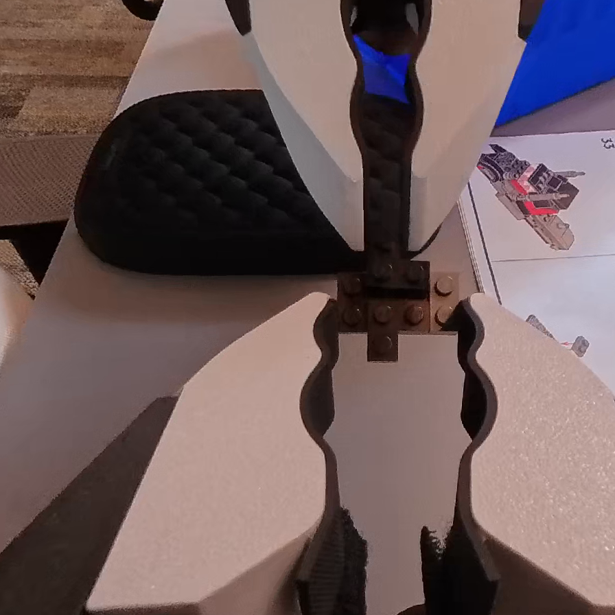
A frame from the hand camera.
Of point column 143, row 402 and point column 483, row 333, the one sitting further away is point column 143, row 402.
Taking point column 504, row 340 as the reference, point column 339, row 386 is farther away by 132 millimetres.
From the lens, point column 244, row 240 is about 269 millimetres away.
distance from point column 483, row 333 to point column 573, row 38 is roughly 268 millimetres
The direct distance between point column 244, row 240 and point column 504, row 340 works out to 182 millimetres.
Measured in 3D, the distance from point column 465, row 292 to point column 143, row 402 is 151 millimetres.
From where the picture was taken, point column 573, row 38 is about 293 millimetres away.
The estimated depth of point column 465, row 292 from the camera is 258 millimetres.
